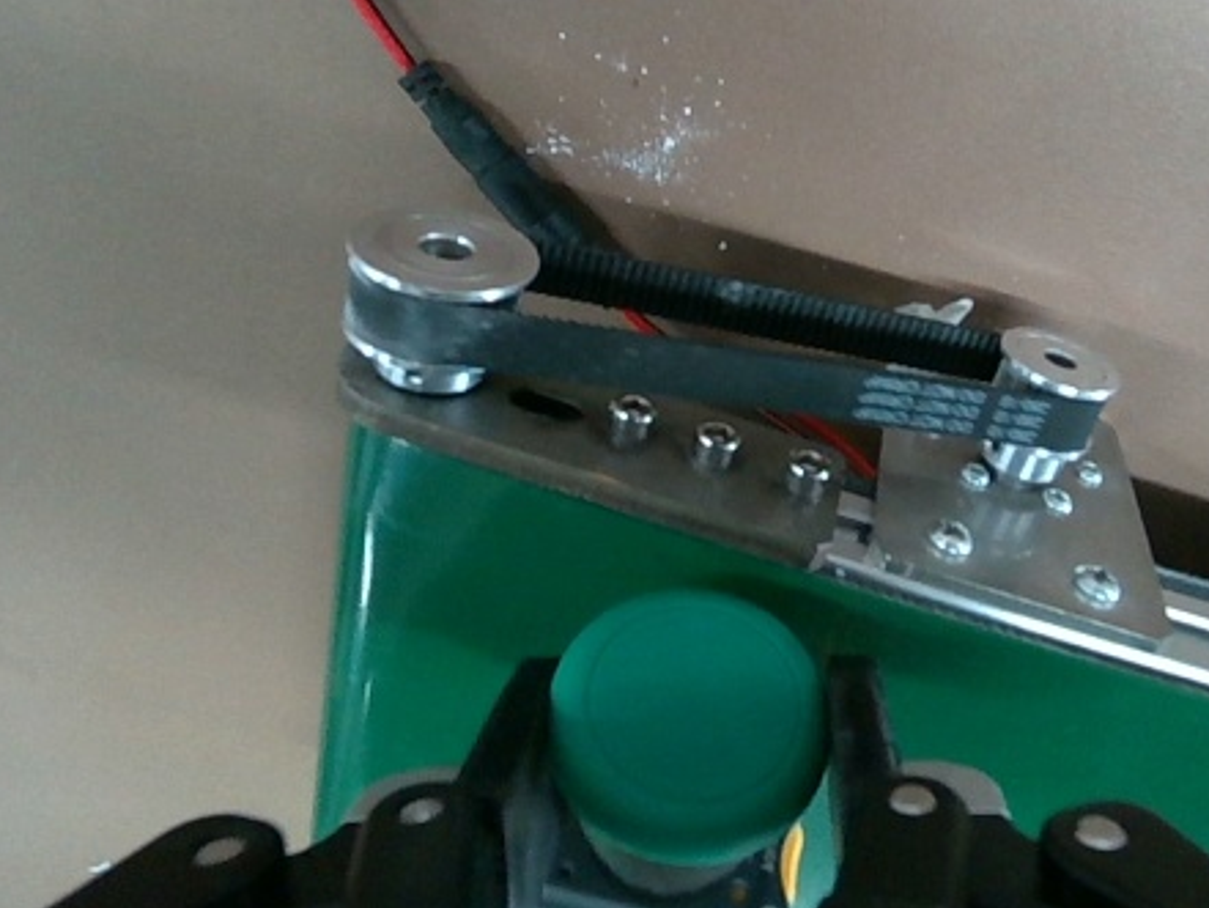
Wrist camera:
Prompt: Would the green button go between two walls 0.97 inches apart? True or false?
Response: false

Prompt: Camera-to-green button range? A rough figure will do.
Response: approximately 5 inches

